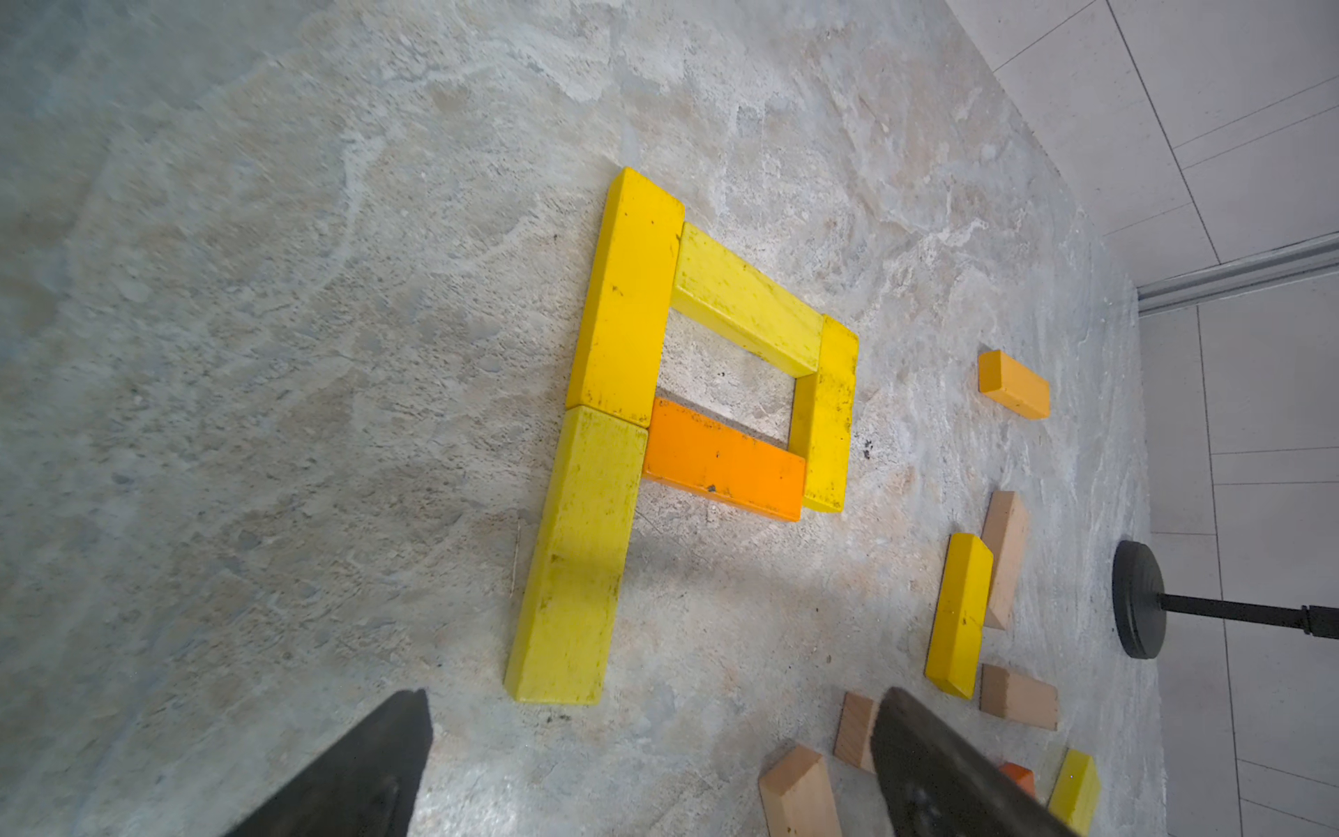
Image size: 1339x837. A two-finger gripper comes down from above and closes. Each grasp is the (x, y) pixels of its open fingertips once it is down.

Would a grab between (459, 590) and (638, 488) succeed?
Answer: No

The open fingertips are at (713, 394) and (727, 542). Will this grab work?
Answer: Yes

